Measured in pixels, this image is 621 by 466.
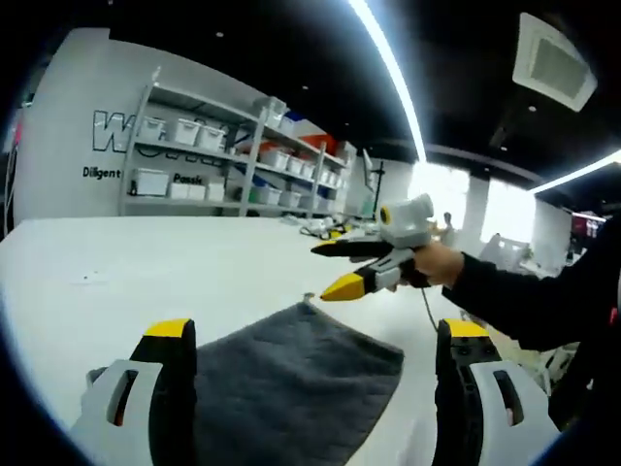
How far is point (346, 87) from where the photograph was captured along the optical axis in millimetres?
2637

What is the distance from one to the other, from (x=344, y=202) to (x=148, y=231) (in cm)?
500.8

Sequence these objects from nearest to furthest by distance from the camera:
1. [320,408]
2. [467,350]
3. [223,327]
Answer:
[467,350] < [320,408] < [223,327]

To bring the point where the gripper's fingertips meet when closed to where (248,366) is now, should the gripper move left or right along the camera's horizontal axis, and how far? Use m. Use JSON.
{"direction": "left", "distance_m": 0.066}

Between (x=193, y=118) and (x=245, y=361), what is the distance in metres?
2.760

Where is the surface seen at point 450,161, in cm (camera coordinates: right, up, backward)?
(363.3, 188.8, -437.6)

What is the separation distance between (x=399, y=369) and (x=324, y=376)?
3.99 inches

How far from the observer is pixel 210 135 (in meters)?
1.770

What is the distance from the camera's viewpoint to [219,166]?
2555 mm

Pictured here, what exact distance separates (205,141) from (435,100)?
332.1cm

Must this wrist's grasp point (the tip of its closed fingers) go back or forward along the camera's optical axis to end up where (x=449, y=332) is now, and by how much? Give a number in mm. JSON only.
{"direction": "back", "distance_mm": 44}

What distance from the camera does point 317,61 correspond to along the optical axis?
2.046m

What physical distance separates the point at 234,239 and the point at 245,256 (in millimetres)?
179

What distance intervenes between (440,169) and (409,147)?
3.587 feet

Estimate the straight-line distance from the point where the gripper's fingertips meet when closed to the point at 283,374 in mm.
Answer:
111

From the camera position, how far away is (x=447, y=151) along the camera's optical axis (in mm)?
3922

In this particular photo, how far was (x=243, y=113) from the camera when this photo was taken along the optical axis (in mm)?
2032

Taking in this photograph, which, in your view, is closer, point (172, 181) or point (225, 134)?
point (172, 181)

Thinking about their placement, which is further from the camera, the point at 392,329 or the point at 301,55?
the point at 301,55

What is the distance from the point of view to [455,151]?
3.808 meters

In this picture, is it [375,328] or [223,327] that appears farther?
[375,328]

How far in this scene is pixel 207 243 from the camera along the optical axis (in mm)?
612

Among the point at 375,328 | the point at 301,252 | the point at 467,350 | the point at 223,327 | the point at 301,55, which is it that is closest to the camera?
the point at 467,350

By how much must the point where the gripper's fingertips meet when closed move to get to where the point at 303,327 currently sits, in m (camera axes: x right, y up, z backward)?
(-0.013, -0.079, -0.135)

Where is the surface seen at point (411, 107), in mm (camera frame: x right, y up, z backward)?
(1442, 1851, -2383)

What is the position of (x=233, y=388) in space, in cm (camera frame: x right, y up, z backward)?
(-7.6, -14.6, -14.0)

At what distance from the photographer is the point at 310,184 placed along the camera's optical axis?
12.812 feet
